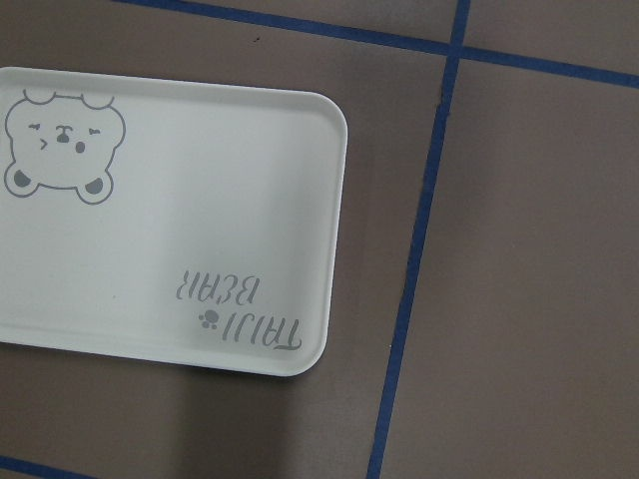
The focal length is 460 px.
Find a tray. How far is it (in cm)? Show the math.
Position in the image: (170, 209)
Endpoints: (151, 359), (175, 80)
Size in pixels = sqrt((175 - 151)**2 + (359 - 80)**2) = 280 px
Real size ~ 22.5 cm
Depth = focal length * real size / size in pixels = 460 * 22.5 / 280 = 37.0 cm
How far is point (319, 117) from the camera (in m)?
0.369
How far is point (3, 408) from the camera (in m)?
0.376
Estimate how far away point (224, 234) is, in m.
0.372
